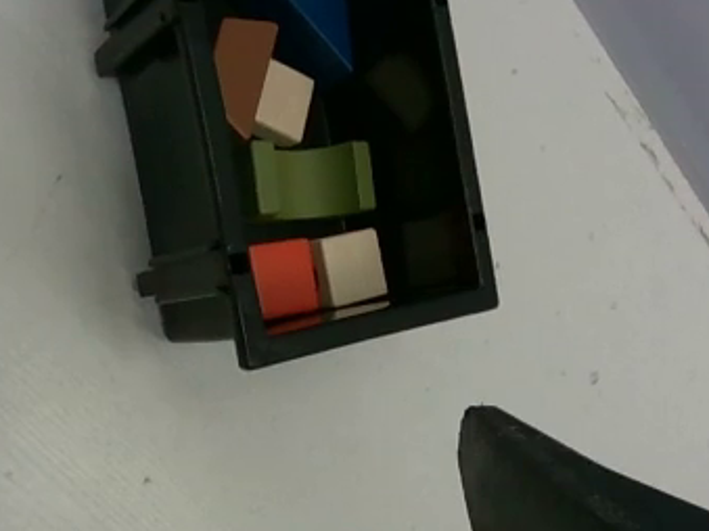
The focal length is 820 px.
**Question:** Moving your eyes downward from the top of the picture, which do you hit first: the tan cube at x=354, y=264 or the blue wedge?
**Answer:** The blue wedge

**Question:** If only the gripper can be moved, which way, right or left, should it go in the camera image to line up with the tan cube at x=354, y=264?
**Answer:** Right

